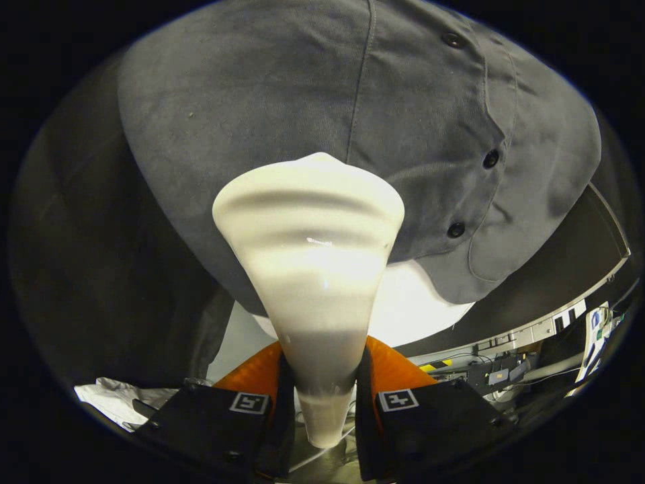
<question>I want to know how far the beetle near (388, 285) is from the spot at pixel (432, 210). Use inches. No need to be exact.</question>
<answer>beetle not visible</answer>
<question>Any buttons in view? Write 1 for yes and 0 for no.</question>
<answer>1</answer>
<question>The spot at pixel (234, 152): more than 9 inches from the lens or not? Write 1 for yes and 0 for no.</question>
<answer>0</answer>
